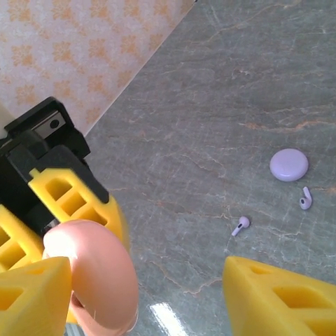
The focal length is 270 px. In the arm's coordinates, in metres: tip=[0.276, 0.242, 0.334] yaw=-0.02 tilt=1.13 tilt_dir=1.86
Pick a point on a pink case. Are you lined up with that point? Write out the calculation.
Pink case: at (104, 283)
Going straight down, the gripper lands at: (296, 321)
Offset right in the image: about -0.017 m
Offset up in the image: about -0.004 m
Image right, in the arm's axes = (cos(yaw), sin(yaw)) = (cos(-0.02), sin(-0.02)) = (1.000, -0.020)
Image up, in the arm's axes = (-sin(yaw), cos(yaw)) = (0.020, 1.000)
Move = offset right * image right + offset up * image up = -0.017 * (1.000, -0.020) + (-0.004) * (0.020, 1.000) = (-0.017, -0.004) m
Goal = tip + move = (0.276, 0.242) + (-0.017, -0.004) = (0.259, 0.238) m
Distance to move = sqrt((-0.017)^2 + (-0.004)^2) = 0.017 m
Lined up (within 0.02 m)? 0.017 < 0.02, so yes
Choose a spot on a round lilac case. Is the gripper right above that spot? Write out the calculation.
Round lilac case: at (289, 165)
Going straight down, the gripper lands at: (296, 321)
Offset right in the image: about 0.047 m, ignoring height (the point only appears left of the landing spot because of the viewpoint)
Offset up in the image: about 0.188 m
Image right, in the arm's axes = (cos(yaw), sin(yaw)) = (cos(-0.02), sin(-0.02)) = (1.000, -0.020)
Image up, in the arm's axes = (-sin(yaw), cos(yaw)) = (0.020, 1.000)
Move = offset right * image right + offset up * image up = 0.047 * (1.000, -0.020) + 0.188 * (0.020, 1.000) = (0.051, 0.187) m
Goal = tip + move = (0.276, 0.242) + (0.051, 0.187) = (0.327, 0.429) m
Distance to move = sqrt(0.051^2 + 0.187^2) = 0.194 m
Lined up (within 0.02 m)? 0.194 >= 0.02, so no
